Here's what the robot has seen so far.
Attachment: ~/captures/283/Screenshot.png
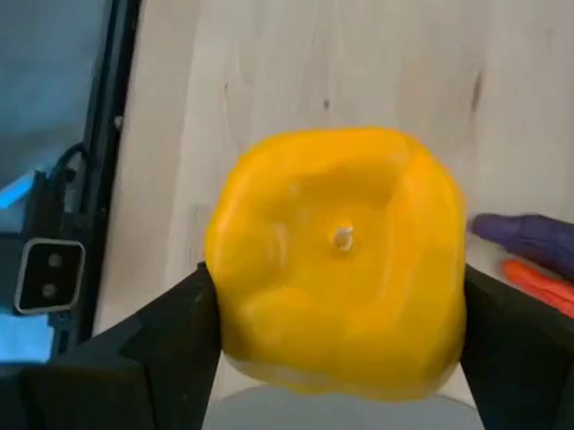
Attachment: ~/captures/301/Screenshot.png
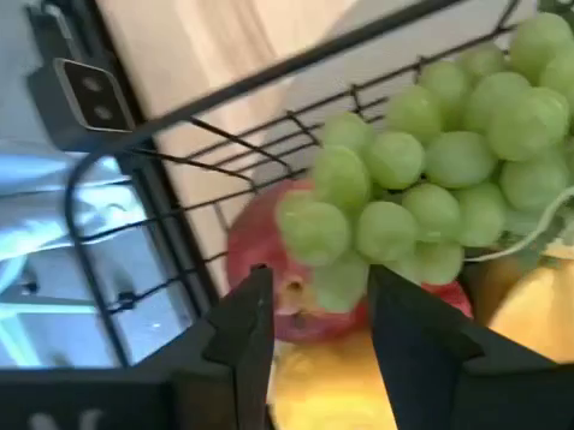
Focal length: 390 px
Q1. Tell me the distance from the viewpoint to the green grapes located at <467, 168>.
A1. approx. 10.9 centimetres

